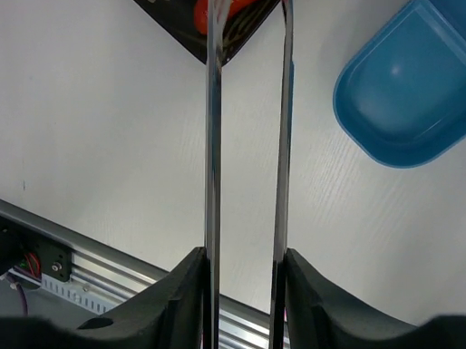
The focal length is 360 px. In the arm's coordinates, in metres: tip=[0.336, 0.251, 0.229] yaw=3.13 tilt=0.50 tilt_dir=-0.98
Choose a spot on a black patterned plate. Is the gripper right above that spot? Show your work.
Black patterned plate: at (169, 3)
Spot straight below the gripper: (313, 127)
Error right in the image ~ -0.129 m
Error up in the image ~ 0.105 m
Image right, in the arm's axes = (cos(yaw), sin(yaw)) = (cos(3.13), sin(3.13)) = (-1.000, 0.012)
Image up, in the arm's axes = (-sin(yaw), cos(yaw)) = (-0.012, -1.000)
Move = error right * image right + error up * image up = -0.129 * (-1.000, 0.012) + 0.105 * (-0.012, -1.000) = (0.128, -0.107) m
Goal = tip + move = (0.336, 0.251) + (0.128, -0.107) = (0.464, 0.144) m
Distance to move = sqrt(0.128**2 + (-0.107)**2) = 0.167 m
Lined up (within 0.02 m)? 0.167 >= 0.02, so no
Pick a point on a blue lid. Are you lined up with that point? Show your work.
Blue lid: at (451, 61)
Spot straight below the gripper: (313, 127)
Error right in the image ~ 0.104 m
Error up in the image ~ 0.060 m
Image right, in the arm's axes = (cos(yaw), sin(yaw)) = (cos(3.13), sin(3.13)) = (-1.000, 0.012)
Image up, in the arm's axes = (-sin(yaw), cos(yaw)) = (-0.012, -1.000)
Move = error right * image right + error up * image up = 0.104 * (-1.000, 0.012) + 0.060 * (-0.012, -1.000) = (-0.105, -0.059) m
Goal = tip + move = (0.336, 0.251) + (-0.105, -0.059) = (0.231, 0.192) m
Distance to move = sqrt((-0.105)**2 + (-0.059)**2) = 0.120 m
Lined up (within 0.02 m)? 0.120 >= 0.02, so no
